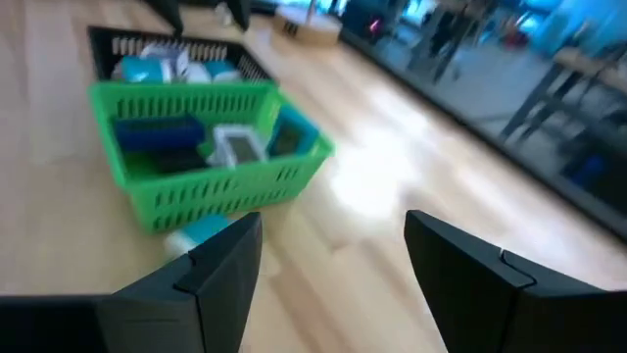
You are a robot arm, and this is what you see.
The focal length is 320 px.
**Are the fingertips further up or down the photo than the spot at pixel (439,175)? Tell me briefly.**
The fingertips are further down in the photo.

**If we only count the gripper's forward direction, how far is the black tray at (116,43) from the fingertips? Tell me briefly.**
Approx. 240 mm.

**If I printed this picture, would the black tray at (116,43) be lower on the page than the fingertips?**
No.

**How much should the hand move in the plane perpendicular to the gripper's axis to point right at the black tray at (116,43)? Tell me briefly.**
Correction is 203 mm left and 67 mm up.

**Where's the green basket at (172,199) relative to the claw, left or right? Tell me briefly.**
For the green basket at (172,199), it's left.

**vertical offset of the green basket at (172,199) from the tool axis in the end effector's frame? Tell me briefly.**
Go 27 mm down.

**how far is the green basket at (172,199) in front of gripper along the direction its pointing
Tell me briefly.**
Approx. 81 mm.

